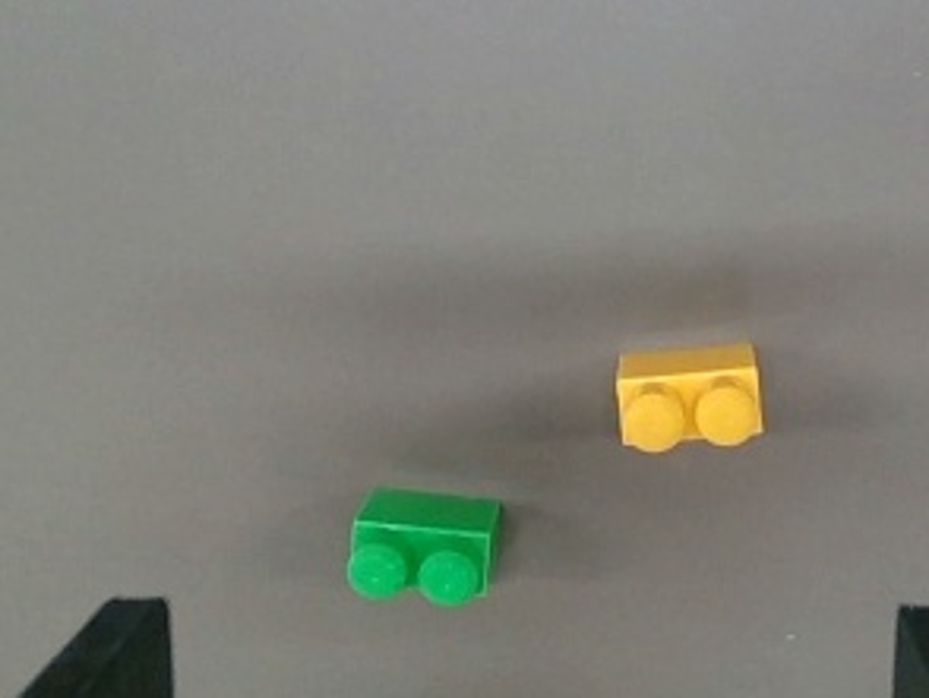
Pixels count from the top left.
Does the green brick located at [428, 541] have a width larger than 9 centimeters?
No
